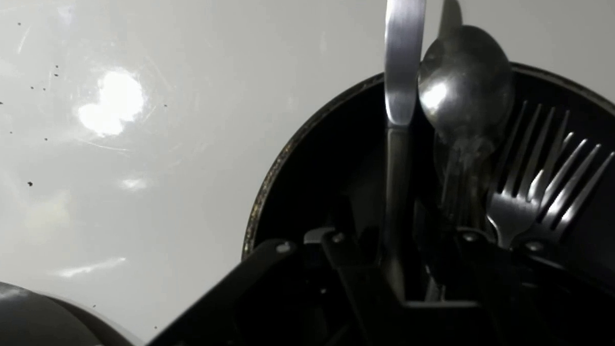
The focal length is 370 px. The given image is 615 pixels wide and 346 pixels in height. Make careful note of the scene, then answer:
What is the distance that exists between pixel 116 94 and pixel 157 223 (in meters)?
0.077

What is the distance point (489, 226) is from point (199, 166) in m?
0.153

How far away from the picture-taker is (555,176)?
183 mm

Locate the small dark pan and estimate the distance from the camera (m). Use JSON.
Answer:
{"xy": [315, 170], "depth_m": 0.178}

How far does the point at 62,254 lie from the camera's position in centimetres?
19.7

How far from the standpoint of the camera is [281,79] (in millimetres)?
210

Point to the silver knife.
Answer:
(404,56)

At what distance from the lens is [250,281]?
10.3 centimetres

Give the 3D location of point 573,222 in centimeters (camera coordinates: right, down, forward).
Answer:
(13.2, 2.5, 18.1)

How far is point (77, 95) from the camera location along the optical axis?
0.699ft

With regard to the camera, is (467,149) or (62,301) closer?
(467,149)

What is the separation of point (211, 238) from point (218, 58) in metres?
0.100

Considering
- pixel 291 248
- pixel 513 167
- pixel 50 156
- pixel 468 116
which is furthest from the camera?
pixel 50 156

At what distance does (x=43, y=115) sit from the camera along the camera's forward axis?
0.212 m

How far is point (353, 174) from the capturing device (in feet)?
0.629

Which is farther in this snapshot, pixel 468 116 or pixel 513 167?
pixel 513 167

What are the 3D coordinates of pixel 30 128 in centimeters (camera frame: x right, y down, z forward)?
(-15.2, -2.5, 21.1)

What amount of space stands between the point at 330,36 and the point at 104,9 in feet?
0.438

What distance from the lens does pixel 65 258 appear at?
196mm
